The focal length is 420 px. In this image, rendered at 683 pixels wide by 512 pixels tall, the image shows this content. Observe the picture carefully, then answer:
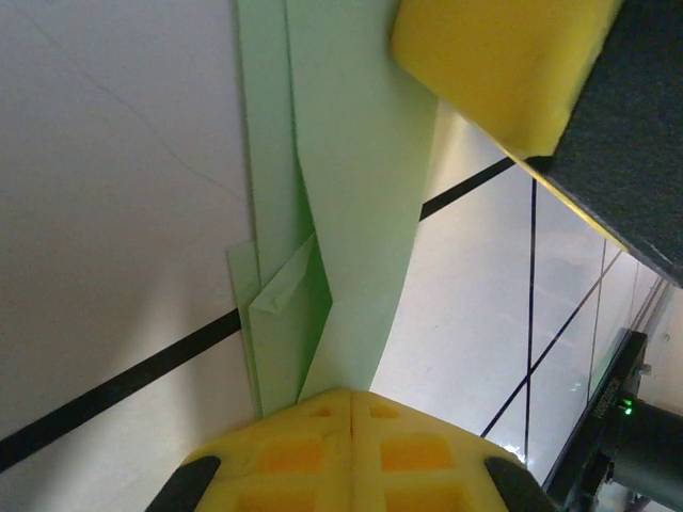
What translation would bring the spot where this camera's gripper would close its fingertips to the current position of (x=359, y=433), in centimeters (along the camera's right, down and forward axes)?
(0.2, -0.4, -2.2)

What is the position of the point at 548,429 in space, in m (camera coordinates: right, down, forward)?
(0.114, 0.093, 0.228)

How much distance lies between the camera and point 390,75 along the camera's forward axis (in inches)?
3.37

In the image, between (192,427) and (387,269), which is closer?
(192,427)

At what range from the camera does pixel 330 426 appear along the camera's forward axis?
0.243 feet

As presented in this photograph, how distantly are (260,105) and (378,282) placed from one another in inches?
1.85

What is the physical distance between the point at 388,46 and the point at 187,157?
48 millimetres

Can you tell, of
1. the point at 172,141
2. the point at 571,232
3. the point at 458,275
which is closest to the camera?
the point at 172,141

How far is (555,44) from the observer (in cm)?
6.0

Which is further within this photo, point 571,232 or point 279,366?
point 571,232

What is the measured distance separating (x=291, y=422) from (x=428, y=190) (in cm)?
6.3

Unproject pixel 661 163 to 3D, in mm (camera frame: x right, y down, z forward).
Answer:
(47, -14, 61)

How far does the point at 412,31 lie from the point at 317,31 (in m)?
0.02

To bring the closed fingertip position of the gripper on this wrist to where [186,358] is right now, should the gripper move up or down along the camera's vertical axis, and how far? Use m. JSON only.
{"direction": "up", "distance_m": 0.018}

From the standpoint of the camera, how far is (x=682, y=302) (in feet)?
1.76

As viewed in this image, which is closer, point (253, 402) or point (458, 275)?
point (253, 402)

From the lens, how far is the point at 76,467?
0.191 feet

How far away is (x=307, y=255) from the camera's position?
0.262ft

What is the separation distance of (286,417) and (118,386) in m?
0.03

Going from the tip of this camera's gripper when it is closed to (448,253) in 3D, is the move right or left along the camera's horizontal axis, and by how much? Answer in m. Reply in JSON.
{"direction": "right", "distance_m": 0.029}

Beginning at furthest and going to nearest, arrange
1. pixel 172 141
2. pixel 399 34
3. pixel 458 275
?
pixel 458 275
pixel 399 34
pixel 172 141

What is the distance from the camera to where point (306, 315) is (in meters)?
0.08

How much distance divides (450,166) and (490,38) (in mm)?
45

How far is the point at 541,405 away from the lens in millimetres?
211

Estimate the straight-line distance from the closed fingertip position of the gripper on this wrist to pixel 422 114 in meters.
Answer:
0.07

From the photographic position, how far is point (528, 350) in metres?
0.18

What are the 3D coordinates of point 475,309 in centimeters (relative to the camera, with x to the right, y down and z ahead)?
(4.4, 1.7, 13.6)
